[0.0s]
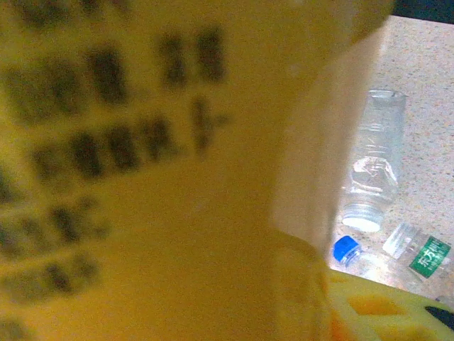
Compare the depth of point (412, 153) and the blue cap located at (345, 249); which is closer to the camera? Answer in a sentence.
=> The closer one is the blue cap located at (345, 249).
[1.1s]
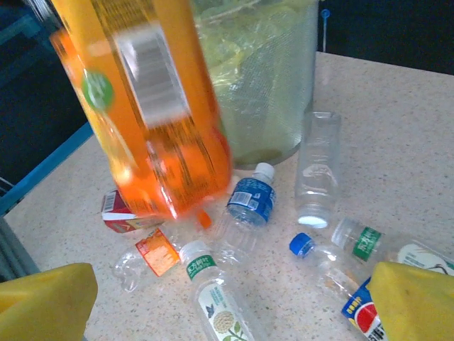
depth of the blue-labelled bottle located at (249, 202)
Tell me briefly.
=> Maybe 383mm.
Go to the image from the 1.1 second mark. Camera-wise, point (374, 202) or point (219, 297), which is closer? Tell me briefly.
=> Closer: point (219, 297)
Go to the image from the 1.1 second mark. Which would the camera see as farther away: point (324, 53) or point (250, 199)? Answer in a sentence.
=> I think point (324, 53).
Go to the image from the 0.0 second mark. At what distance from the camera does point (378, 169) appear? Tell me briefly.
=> 289mm.
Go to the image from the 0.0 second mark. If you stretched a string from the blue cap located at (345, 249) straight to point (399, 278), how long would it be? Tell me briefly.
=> ~67mm
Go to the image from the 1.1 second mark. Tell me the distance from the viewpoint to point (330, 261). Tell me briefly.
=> About 331mm from the camera.
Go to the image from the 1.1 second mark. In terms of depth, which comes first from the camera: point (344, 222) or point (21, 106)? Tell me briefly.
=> Point (344, 222).
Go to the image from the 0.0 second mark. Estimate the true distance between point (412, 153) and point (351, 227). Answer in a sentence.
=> The distance is about 134mm.
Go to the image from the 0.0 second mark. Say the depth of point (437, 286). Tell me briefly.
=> Approximately 266mm.
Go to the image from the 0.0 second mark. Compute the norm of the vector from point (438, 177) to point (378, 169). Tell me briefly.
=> Roughly 120mm in a straight line.
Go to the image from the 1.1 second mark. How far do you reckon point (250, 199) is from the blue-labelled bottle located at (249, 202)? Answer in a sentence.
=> It comes to 4mm.
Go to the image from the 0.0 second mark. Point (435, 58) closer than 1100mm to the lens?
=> yes
